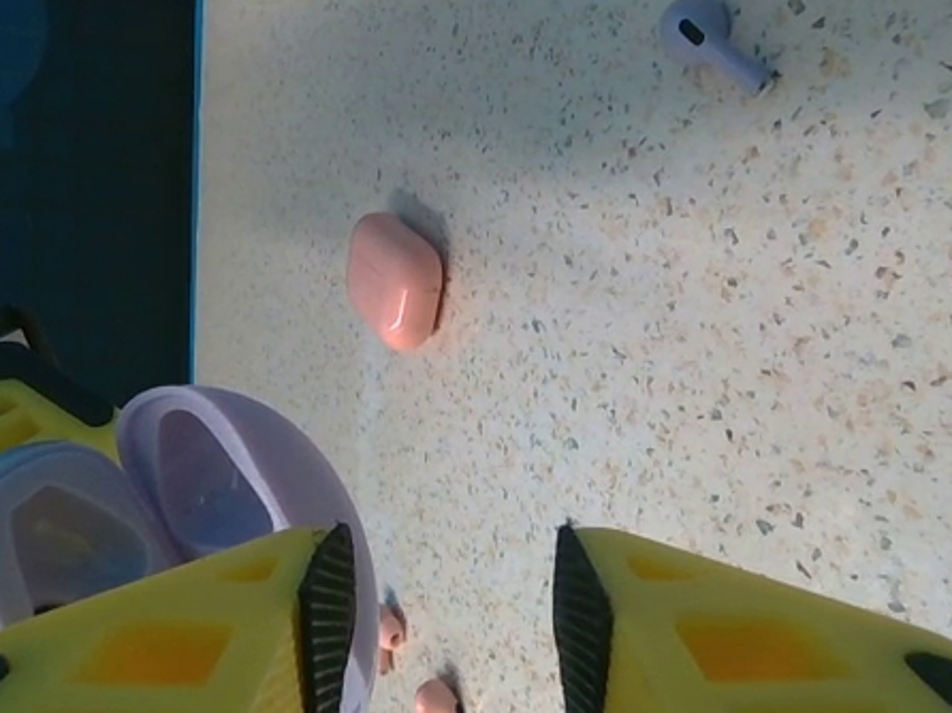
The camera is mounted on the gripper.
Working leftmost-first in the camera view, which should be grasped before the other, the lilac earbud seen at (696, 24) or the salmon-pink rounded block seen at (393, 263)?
the salmon-pink rounded block
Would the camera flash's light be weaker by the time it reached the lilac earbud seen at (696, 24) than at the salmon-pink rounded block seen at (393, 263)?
no
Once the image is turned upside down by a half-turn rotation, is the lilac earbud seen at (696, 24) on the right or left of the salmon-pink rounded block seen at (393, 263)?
left
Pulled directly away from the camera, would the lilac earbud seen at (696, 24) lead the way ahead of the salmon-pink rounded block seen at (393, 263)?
no
